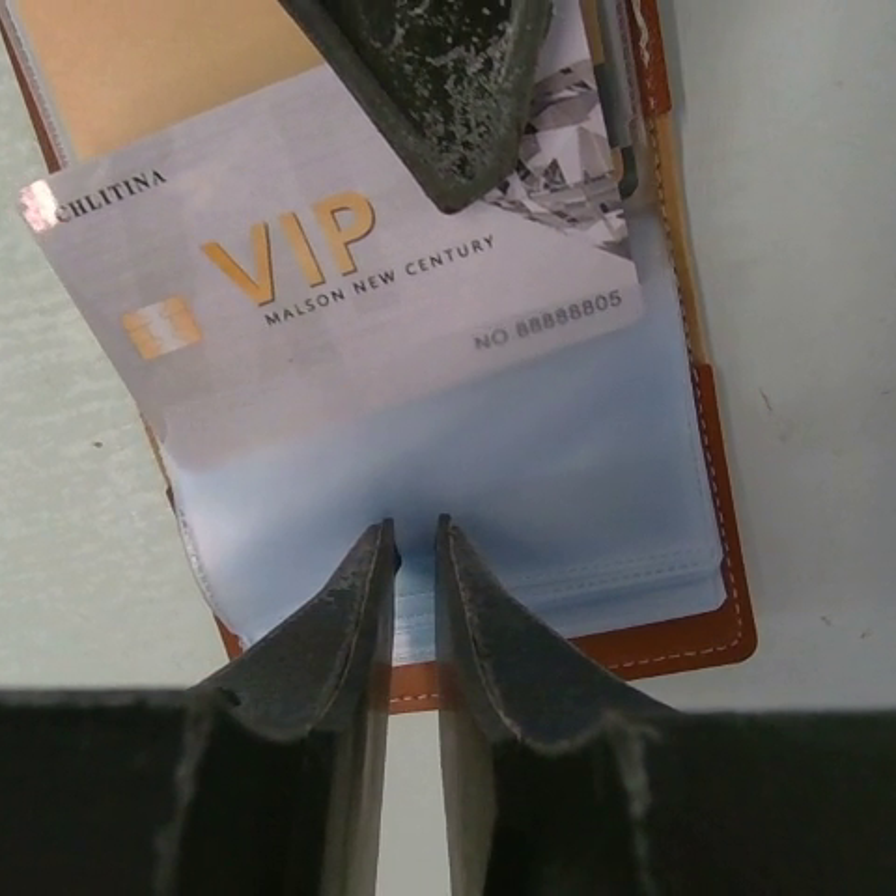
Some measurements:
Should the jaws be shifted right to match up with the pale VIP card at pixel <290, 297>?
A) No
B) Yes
A)
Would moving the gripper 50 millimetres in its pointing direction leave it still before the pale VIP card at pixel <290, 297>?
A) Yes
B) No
B)
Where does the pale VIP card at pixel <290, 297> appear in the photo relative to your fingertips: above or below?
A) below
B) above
B)
